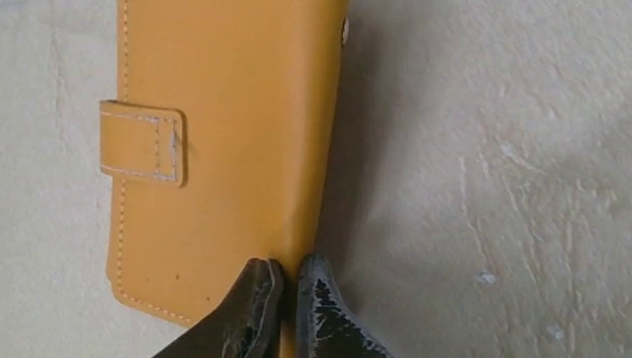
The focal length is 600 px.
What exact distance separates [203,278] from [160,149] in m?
0.035

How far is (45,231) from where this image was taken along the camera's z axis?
0.705ft

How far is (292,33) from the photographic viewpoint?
128mm

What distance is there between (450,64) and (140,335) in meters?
0.129

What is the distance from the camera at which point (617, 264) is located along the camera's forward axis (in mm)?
130

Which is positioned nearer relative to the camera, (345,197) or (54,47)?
(345,197)

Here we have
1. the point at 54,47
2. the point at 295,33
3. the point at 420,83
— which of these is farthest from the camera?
the point at 54,47

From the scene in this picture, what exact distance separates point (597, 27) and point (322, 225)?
83mm

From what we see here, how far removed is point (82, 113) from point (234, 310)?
12.9cm

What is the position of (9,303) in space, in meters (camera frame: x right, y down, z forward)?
(-0.115, 0.047, 0.225)

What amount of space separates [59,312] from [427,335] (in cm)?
13.4

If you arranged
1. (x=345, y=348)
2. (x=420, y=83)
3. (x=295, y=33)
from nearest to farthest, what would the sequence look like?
(x=345, y=348), (x=295, y=33), (x=420, y=83)

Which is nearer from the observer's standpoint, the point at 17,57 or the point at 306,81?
the point at 306,81

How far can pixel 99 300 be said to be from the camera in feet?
0.664

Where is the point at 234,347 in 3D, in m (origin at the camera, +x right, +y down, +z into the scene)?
(-0.012, 0.025, 0.088)

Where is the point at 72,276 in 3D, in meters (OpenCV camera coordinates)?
(-0.084, 0.034, 0.208)

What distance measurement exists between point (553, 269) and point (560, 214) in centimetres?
1.3

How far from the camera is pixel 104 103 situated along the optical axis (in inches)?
6.53

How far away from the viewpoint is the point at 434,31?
148 mm

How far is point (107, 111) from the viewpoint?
0.541ft

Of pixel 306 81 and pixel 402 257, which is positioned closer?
pixel 306 81

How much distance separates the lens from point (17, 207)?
0.728ft

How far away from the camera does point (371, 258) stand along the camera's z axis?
0.514 ft
